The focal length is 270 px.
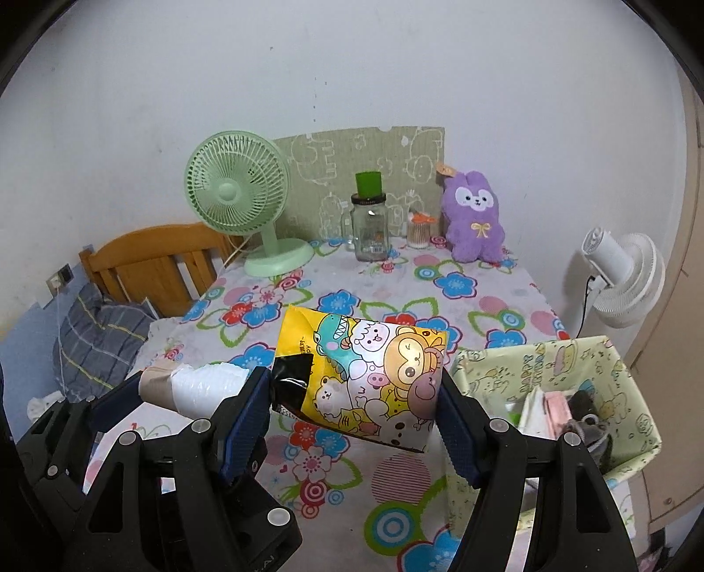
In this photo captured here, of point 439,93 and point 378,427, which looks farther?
point 439,93

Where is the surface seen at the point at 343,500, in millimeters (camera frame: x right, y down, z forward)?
(-6, 191, 209)

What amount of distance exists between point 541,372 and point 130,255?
1.201 metres

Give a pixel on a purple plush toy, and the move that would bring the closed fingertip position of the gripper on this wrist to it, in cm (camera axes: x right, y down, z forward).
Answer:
(473, 222), offset (25.9, -20.3, 38.2)

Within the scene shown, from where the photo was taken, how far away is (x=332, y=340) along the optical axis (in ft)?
0.354

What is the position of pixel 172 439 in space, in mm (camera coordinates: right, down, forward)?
(-60, 46, 68)

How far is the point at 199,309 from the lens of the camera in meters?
0.504

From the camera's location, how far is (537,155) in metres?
0.494

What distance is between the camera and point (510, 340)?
34.8cm

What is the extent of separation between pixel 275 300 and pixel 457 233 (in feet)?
1.308

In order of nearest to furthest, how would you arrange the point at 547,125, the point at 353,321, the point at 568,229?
1. the point at 353,321
2. the point at 547,125
3. the point at 568,229

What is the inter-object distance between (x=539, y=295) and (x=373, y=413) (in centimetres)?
48.4

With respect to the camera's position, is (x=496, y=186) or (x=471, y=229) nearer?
(x=471, y=229)

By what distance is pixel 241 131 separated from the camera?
0.376m

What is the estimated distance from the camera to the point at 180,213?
696 millimetres

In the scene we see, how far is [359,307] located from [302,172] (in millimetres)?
394

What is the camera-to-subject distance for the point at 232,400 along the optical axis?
0.290 ft

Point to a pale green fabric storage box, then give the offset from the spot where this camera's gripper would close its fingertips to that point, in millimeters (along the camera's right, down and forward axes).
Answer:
[567, 365], offset (230, 31, 84)

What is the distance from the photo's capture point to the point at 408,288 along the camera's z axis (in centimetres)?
48.5

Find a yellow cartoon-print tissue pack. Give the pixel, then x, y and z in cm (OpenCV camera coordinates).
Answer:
(364, 374), at (0.6, 2.7, 10.0)

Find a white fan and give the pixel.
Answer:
(624,281)
